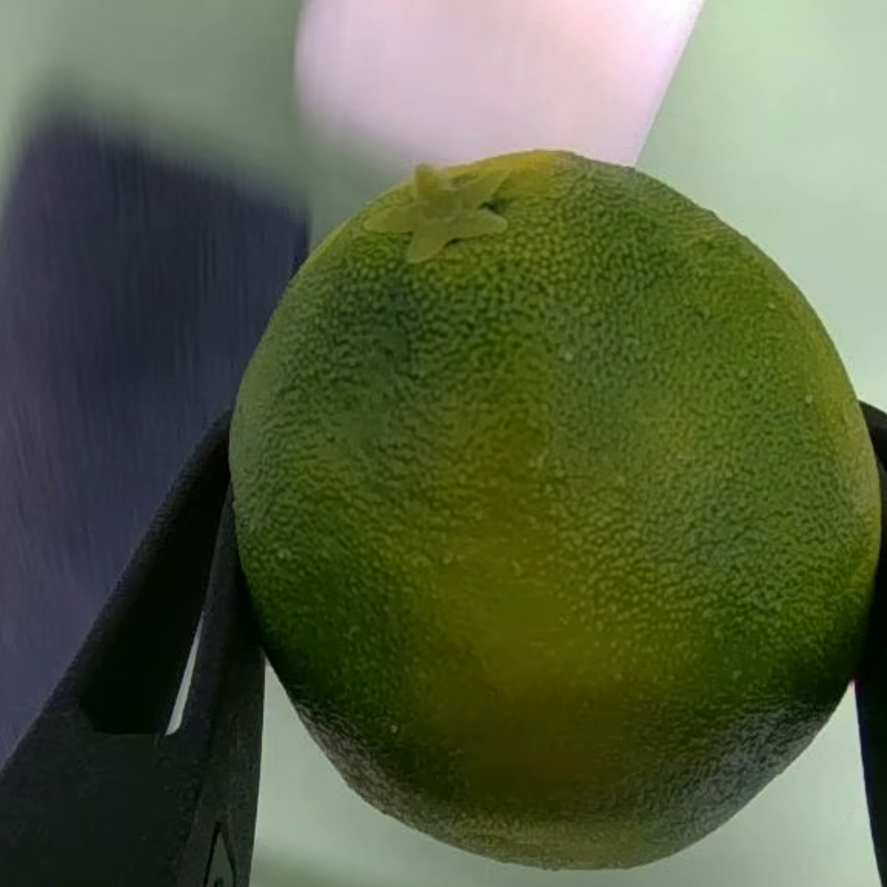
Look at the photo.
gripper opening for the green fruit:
6.0 centimetres
